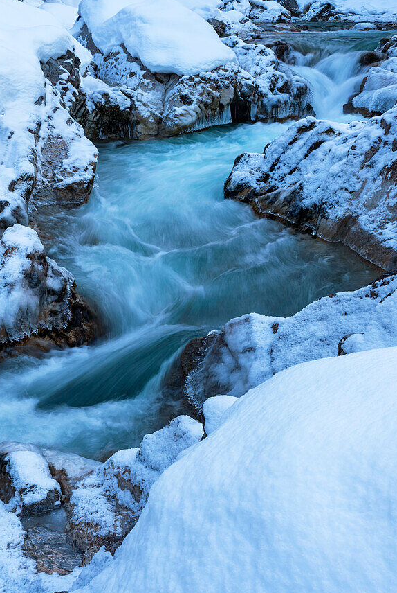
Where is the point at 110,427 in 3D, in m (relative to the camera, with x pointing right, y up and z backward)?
(-0.75, -1.12, -3.71)

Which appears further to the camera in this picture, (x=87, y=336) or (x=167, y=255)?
(x=167, y=255)

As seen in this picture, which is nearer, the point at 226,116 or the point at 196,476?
the point at 196,476

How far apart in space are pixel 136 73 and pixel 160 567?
440 inches

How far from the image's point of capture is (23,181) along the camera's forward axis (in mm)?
6035

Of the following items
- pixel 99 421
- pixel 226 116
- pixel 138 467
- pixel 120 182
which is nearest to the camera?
pixel 138 467

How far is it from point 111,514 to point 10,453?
902mm

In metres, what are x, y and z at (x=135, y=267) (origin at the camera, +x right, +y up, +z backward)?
(-0.85, 0.39, -6.04)

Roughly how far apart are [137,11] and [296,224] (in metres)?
8.44

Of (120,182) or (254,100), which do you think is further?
(254,100)

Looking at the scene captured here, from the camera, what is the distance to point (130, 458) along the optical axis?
2.44m

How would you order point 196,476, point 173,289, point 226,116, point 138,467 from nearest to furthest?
1. point 196,476
2. point 138,467
3. point 173,289
4. point 226,116

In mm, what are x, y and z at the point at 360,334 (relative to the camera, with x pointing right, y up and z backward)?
(1020, -240, -2779)

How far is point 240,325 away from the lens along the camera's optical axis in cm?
343

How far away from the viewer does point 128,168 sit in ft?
28.8

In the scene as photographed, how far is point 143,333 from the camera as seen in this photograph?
5071 millimetres

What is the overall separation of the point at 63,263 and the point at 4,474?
11.7 ft

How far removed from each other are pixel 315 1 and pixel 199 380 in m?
27.9

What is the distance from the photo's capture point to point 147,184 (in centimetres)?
806

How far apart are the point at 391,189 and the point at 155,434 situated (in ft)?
13.1

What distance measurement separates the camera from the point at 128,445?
3458 millimetres

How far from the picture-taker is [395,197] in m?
4.94

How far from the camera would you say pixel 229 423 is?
6.10 ft
